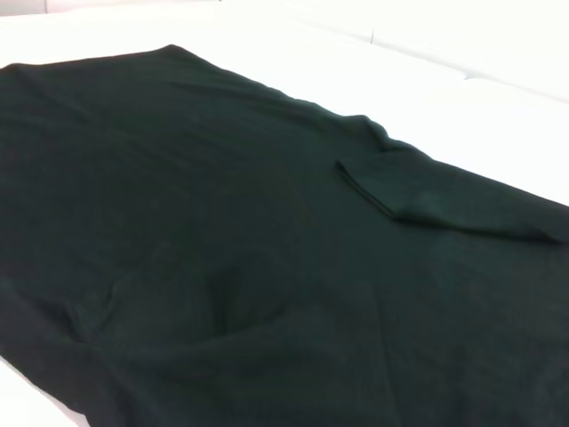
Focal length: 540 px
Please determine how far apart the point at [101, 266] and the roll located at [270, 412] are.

not found

Depth estimate for the point at [531, 299], please.

15.0 in

the depth at the point at [353, 293]?

14.2 in

